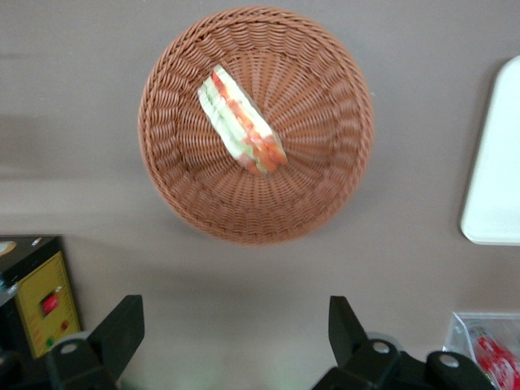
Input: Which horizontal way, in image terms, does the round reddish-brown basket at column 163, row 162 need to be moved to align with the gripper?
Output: right
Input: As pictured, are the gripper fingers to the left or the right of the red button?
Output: right
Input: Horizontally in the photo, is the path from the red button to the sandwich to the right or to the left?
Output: right
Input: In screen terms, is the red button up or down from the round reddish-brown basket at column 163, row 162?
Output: down
